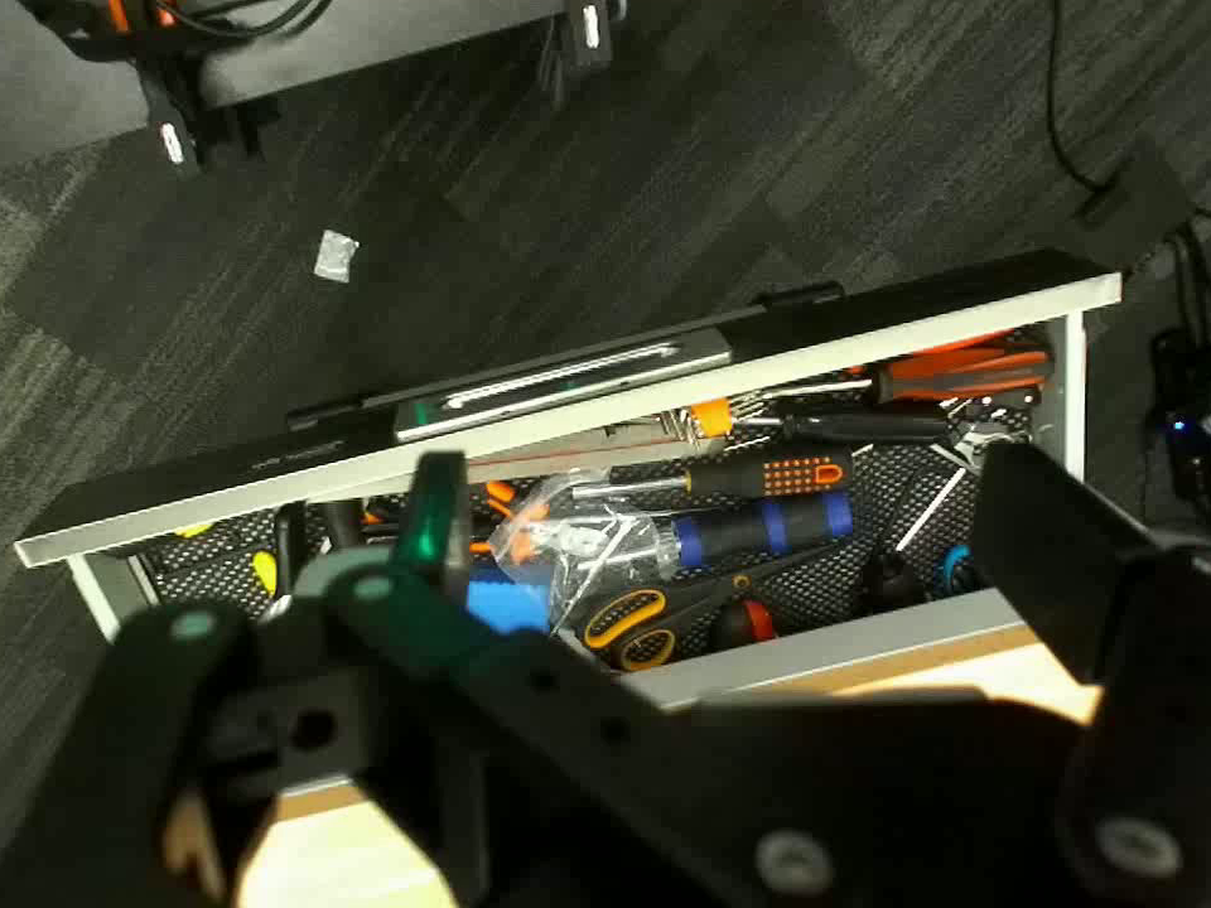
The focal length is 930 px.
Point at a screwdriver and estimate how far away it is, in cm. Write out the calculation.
Position in the image: (789, 471)
Endpoints: (571, 493), (851, 465)
Span in pixels = sqrt((851 - 571)^2 + (493 - 465)^2) = 281 px
Physical span ≈ 19.1 cm
Depth = focal length * physical span / span in pixels = 930 * 19.1 / 281 = 63.2 cm
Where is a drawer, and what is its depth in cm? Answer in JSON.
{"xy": [497, 414], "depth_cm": 56.4}
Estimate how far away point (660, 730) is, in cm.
7.8
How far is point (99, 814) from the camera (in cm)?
7.8
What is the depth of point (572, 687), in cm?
8.7
